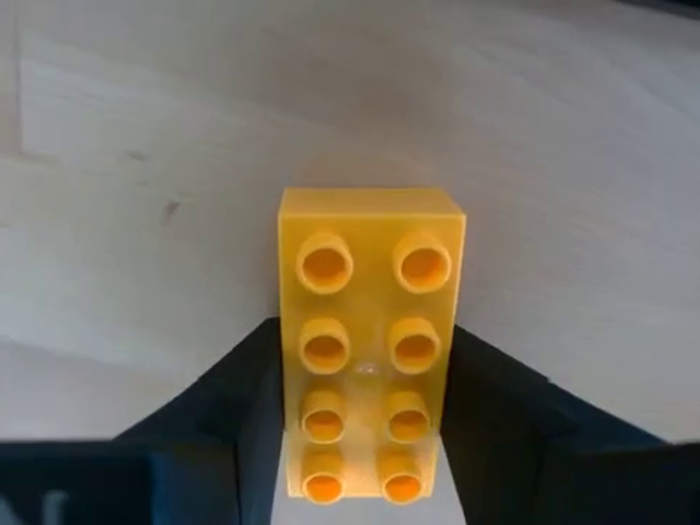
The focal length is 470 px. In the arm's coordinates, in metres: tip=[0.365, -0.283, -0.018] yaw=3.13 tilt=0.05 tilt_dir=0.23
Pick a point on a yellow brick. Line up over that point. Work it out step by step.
Yellow brick: at (369, 340)
Spot straight below the gripper: (355, 340)
Error right in the image ≈ 0.001 m
Error up in the image ≈ 0.014 m
Image right, in the arm's axes = (cos(yaw), sin(yaw)) = (cos(3.13), sin(3.13)) = (-1.000, 0.012)
Image up, in the arm's axes = (-sin(yaw), cos(yaw)) = (-0.012, -1.000)
Move = error right × image right + error up × image up = 0.001 × (-1.000, 0.012) + 0.014 × (-0.012, -1.000) = (-0.001, -0.014) m
New position = tip + move = (0.365, -0.283) + (-0.001, -0.014) = (0.364, -0.297) m
Length of the move = √((-0.001)² + (-0.014)²) = 0.014 m
Already lined up (within 0.02 m)? 0.014 < 0.02, so yes
